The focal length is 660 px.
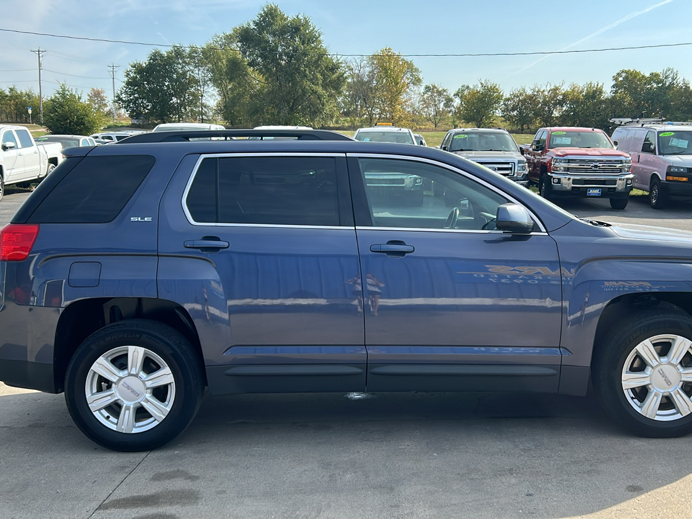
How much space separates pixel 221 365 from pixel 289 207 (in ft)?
3.38

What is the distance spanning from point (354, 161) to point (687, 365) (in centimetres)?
242

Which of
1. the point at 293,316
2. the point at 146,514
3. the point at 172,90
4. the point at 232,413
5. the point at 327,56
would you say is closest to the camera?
the point at 146,514

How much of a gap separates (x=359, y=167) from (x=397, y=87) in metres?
61.2

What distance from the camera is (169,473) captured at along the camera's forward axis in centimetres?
375

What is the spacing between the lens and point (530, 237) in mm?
3944

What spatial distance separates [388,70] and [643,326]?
6100 cm

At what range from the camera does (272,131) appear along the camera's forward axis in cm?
446

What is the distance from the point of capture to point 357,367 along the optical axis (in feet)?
13.0

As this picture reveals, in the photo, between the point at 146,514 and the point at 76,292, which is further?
the point at 76,292

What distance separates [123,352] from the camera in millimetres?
3991

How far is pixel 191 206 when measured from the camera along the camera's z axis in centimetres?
406

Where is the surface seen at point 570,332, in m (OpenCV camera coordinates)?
(1.34, 0.44, 3.92)

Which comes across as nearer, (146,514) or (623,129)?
(146,514)

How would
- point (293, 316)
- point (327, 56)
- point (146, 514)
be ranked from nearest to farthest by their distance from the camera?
point (146, 514) < point (293, 316) < point (327, 56)

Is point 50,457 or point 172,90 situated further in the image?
point 172,90

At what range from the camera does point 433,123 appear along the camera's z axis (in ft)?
237

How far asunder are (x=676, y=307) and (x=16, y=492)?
398 cm

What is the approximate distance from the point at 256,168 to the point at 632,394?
2.71 meters

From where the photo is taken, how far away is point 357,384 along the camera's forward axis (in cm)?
401

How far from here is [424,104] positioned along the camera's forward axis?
242 ft

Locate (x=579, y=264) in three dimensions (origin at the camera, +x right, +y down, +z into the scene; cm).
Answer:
(139, 3, 391)

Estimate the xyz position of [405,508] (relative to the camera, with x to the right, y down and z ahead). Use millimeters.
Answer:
(293, 1232, 3269)
